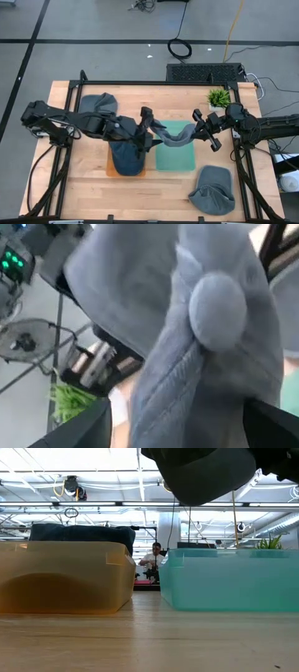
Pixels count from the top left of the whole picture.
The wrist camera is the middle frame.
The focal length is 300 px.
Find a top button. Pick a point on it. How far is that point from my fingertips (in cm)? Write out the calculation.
Where the fingertips would meet: at (174, 408), depth ≈ 11.0 cm
Top button: at (219, 303), depth ≈ 8.3 cm
Forward = object depth − fingertip depth = 8.3 − 11.0 = -2.7 cm
Right of the fingertips ≈ 1.0 cm
Down from the fingertips ≈ -3.4 cm
Distance = √(forward² + right² + down²) = √((-2.7)² + 1.0² + (-3.4)²) = 4.5 cm
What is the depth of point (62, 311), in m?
3.322
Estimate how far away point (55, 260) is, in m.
0.259
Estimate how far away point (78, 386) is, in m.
0.283
